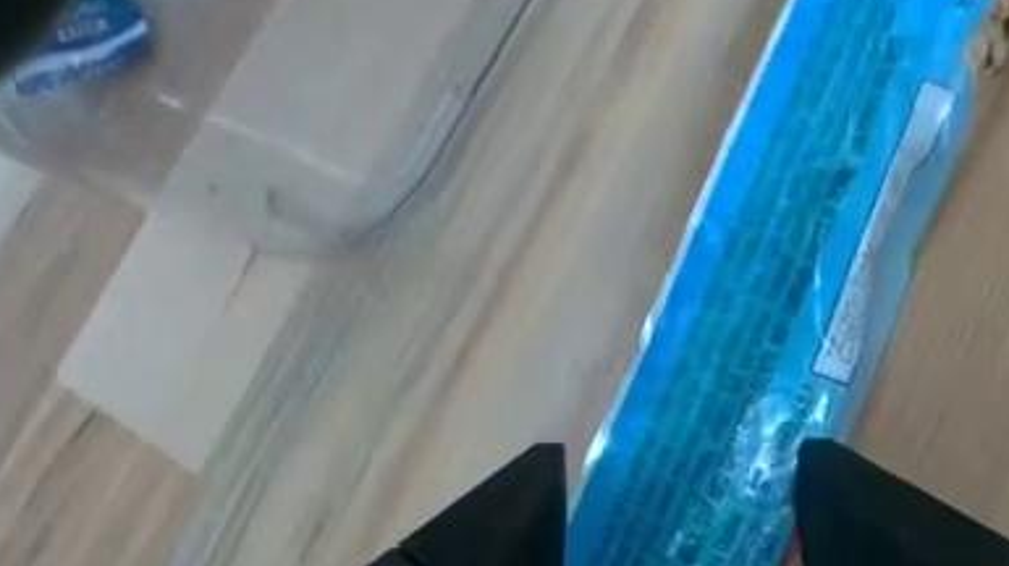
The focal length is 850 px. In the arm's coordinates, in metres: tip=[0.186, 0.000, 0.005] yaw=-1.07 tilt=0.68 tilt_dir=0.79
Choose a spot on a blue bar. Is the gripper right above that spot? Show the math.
Blue bar: at (800, 328)
Where the gripper would land: (691, 488)
Gap right in the picture ≈ 0.015 m
Gap up in the picture ≈ 0.021 m
Picture right, in the arm's axes = (cos(yaw), sin(yaw)) = (cos(-1.07), sin(-1.07)) = (0.480, -0.877)
Picture up, in the arm's axes = (-sin(yaw), cos(yaw)) = (0.877, 0.480)
Move = gap right · picture right + gap up · picture up = 0.015 · (0.480, -0.877) + 0.021 · (0.877, 0.480) = (0.026, -0.003) m
New position = tip + move = (0.186, 0.000) + (0.026, -0.003) = (0.212, -0.003) m
Length of the move = √(0.026² + (-0.003)²) = 0.026 m
Lined up (within 0.02 m)? 0.026 ≥ 0.02, so no
